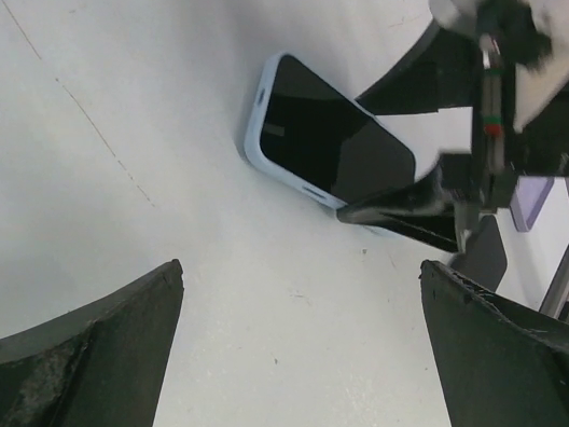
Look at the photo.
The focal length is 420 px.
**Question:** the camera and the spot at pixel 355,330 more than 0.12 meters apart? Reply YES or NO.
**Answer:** YES

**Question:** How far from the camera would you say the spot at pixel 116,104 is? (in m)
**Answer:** Close to 0.194 meters.

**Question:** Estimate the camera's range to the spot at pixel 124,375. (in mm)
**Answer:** It's roughly 103 millimeters from the lens.

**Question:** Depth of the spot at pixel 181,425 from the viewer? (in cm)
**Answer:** I'd estimate 20.0 centimeters.

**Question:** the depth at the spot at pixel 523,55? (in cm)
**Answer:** The spot at pixel 523,55 sits about 14.9 centimeters away.

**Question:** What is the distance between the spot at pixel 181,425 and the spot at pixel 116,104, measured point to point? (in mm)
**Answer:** 152 millimeters

